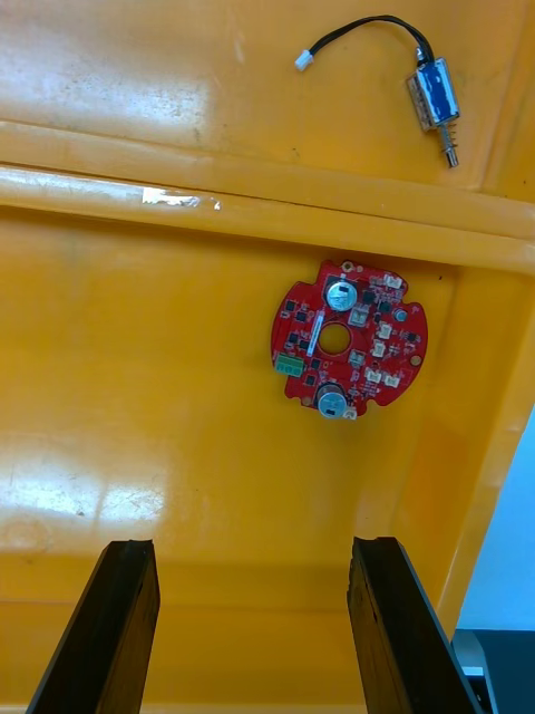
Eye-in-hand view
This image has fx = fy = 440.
[request] Compared to 22 centimeters, is the round red circuit board at (348, 338) wider? (yes/no)
[reply] no
[request] Which is nearest the camera out of the adjoining yellow plastic bin at (133, 68) and the round red circuit board at (348, 338)?
[reply] the adjoining yellow plastic bin
